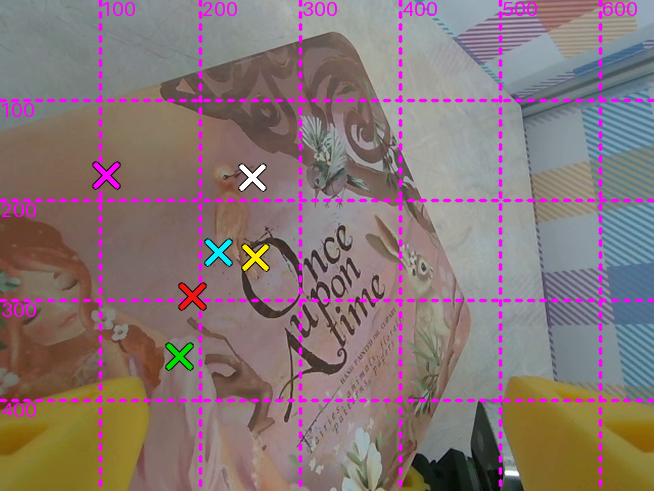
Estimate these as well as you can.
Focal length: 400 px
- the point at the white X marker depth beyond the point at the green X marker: 27 millimetres
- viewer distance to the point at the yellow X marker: 133 millimetres
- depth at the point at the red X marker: 116 millimetres
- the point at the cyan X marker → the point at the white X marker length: 30 millimetres
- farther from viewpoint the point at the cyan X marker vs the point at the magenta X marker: The point at the cyan X marker
